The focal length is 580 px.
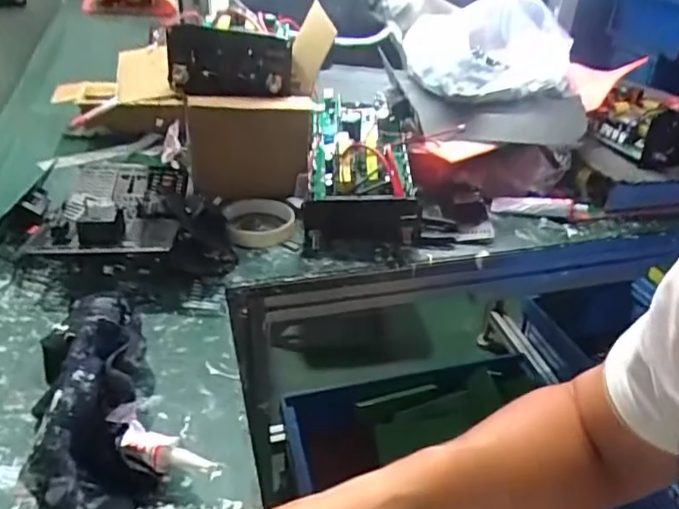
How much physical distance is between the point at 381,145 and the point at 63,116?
1.462 ft

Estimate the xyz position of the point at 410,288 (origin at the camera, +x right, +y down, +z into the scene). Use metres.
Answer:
(0.082, 0.040, 0.672)

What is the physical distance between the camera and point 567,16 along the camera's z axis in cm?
110.8

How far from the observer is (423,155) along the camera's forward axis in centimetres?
73.6

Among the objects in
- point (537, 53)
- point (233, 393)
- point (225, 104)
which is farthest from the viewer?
point (537, 53)

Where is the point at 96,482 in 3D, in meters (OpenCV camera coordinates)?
(-0.158, 0.149, 0.395)

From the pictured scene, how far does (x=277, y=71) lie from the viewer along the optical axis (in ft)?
2.14

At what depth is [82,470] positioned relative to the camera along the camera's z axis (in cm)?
39.3

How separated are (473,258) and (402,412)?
1.631ft

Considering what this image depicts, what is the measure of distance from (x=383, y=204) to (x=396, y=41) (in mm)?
583

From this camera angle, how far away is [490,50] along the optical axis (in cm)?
89.1

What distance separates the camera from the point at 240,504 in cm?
40.2

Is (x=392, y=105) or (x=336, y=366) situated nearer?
(x=392, y=105)

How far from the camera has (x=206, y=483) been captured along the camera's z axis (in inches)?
16.17

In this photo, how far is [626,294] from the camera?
1444 millimetres

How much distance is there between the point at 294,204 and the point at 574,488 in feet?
1.54

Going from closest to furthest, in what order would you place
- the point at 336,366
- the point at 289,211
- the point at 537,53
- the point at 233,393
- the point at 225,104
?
the point at 233,393 < the point at 225,104 < the point at 289,211 < the point at 537,53 < the point at 336,366

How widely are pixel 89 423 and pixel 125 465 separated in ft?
0.12

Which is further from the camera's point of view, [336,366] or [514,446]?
[336,366]

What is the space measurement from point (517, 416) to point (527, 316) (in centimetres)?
110.0

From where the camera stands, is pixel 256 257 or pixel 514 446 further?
pixel 256 257

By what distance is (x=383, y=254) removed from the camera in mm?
658

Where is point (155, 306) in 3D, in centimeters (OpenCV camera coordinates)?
(-17.6, 5.0, 57.6)
